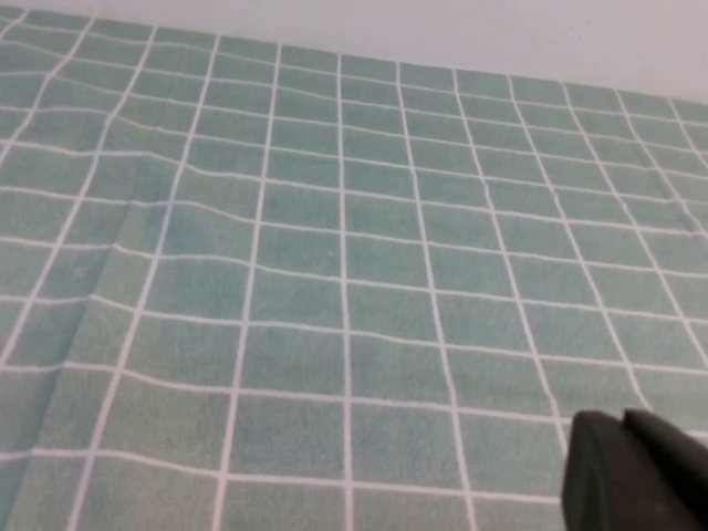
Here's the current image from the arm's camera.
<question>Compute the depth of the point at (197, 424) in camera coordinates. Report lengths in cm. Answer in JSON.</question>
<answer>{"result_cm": 27.2}</answer>
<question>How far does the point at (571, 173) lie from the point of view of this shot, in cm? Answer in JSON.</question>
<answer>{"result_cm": 46.5}</answer>
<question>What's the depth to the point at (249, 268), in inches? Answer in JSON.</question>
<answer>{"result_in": 13.4}</answer>
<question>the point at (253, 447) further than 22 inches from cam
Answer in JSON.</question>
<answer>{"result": false}</answer>
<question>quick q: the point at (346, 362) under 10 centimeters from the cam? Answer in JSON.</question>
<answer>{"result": false}</answer>
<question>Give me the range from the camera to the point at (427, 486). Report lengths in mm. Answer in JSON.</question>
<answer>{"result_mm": 273}</answer>
